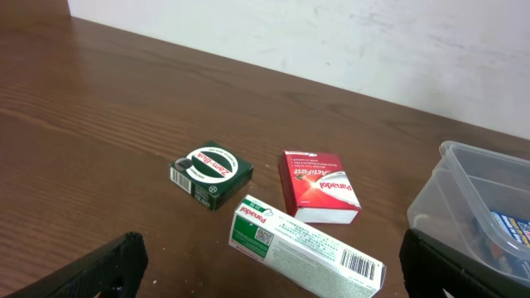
Q1. the long white-and-green box at (x=325, y=265) vs the red box at (x=319, y=194), which is further away
A1. The red box

Q2. Judging by the image, how wide do you think the red box at (x=319, y=194) is? Don't use digits.
A2. Three inches

Q3. Length of the straight line joining the long white-and-green box at (x=325, y=265) and the red box at (x=319, y=194)? Don't use digits.
A3. Four inches

